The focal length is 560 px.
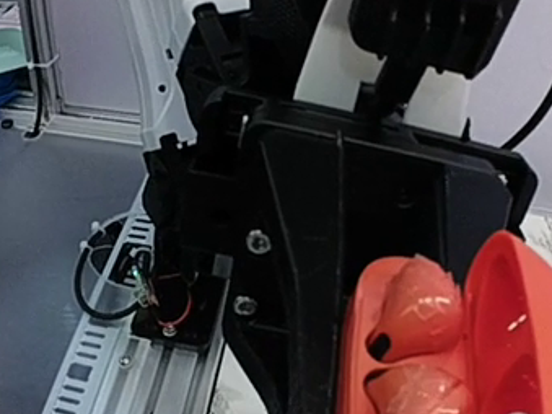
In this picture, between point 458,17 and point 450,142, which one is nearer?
point 458,17

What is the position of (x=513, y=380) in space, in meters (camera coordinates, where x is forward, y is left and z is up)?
(0.074, -0.034, -0.025)

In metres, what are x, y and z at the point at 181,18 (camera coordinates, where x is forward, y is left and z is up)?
(0.290, 0.051, 0.102)

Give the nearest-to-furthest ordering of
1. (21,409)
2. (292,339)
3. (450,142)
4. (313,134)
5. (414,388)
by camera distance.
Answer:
1. (414,388)
2. (292,339)
3. (313,134)
4. (450,142)
5. (21,409)

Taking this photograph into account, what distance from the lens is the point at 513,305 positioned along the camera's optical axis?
0.260 feet

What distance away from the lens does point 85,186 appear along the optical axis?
59.2 centimetres

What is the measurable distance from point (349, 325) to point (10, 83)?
727 millimetres

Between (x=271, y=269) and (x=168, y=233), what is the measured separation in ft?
1.057

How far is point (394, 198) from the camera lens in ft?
0.477

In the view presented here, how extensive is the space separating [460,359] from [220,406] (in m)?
0.364

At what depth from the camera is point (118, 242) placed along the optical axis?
54.1 centimetres

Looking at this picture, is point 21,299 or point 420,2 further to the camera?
point 21,299

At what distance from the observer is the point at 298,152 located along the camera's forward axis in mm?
132

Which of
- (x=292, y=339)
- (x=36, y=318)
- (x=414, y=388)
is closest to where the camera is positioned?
(x=414, y=388)

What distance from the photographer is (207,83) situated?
271 millimetres

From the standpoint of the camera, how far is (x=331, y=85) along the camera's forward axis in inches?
6.28

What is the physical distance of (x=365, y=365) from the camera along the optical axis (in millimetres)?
87

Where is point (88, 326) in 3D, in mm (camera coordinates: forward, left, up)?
(462, 163, -104)

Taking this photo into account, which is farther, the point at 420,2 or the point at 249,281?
the point at 249,281

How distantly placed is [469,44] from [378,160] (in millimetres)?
37

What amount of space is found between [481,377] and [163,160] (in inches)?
13.97

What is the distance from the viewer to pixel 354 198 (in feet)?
0.481

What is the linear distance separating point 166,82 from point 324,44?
0.866 ft
